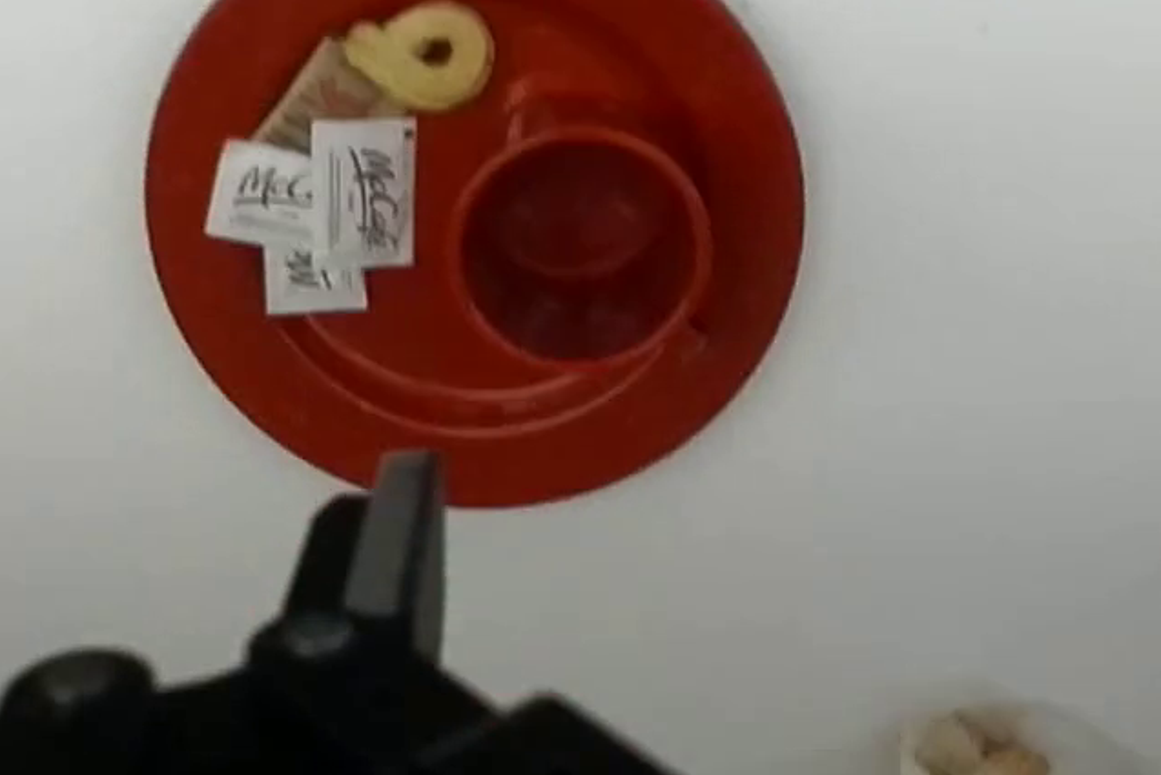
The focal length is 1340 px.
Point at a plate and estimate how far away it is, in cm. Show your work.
Pixel: (722, 396)
Edge pixels: (144, 199), (804, 199)
Apparent size = 804 - 144 = 660 px
Real size: about 26.0 cm
Depth = focal length * real size / apparent size = 1340 * 26.0 / 660 = 52.8 cm
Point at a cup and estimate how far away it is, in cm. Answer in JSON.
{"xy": [584, 247], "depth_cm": 52.9}
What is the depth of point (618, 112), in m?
0.515
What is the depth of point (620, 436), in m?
0.556
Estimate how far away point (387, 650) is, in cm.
11.5
